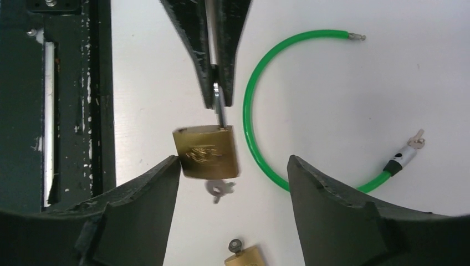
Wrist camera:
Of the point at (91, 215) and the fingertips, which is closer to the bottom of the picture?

The point at (91, 215) is closer to the bottom edge than the fingertips.

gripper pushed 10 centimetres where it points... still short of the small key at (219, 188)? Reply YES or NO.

NO.

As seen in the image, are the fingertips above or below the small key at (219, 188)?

In the image, the fingertips are above the small key at (219, 188).

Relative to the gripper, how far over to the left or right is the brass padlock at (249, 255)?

Relative to the jaws, the side-to-side position of the brass padlock at (249, 255) is 1.8 centimetres right.

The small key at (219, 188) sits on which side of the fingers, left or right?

The lateral correction needed for the small key at (219, 188) is to the left.

